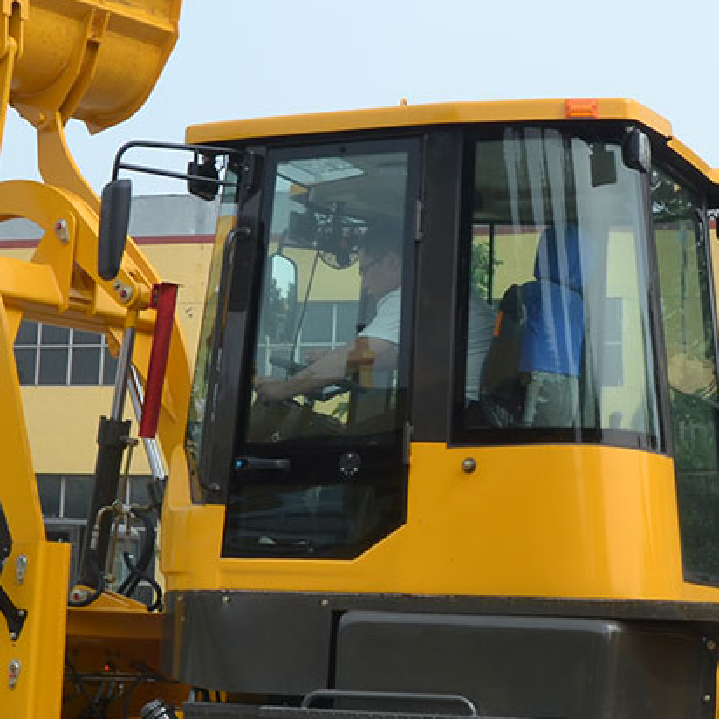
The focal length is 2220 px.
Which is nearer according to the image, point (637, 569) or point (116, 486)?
point (637, 569)

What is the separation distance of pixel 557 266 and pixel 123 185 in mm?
1512

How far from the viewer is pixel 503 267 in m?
7.38

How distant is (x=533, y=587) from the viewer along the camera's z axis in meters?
7.05

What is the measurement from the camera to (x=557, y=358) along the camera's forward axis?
7237mm

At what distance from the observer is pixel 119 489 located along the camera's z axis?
8587 millimetres

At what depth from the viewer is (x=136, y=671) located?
8611 mm

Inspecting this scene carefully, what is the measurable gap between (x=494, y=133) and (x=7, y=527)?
233 centimetres

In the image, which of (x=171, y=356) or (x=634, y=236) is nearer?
(x=634, y=236)

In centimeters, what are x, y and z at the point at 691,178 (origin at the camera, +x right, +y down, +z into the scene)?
(122, -66, 808)

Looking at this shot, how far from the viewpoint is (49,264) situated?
8731 mm

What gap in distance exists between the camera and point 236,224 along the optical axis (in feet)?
25.9

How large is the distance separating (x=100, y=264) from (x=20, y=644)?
1.52 m

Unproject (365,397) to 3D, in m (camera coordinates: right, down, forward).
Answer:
(0.02, 0.13, 7.50)

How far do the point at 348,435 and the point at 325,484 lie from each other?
0.18 m

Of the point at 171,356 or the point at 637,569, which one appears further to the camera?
the point at 171,356

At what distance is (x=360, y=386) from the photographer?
751cm

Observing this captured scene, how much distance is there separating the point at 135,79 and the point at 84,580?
222cm

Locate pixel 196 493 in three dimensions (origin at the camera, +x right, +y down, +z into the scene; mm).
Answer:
(-571, 470, 7844)

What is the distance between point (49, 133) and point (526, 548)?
3188 mm

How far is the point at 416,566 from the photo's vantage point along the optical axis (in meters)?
7.27
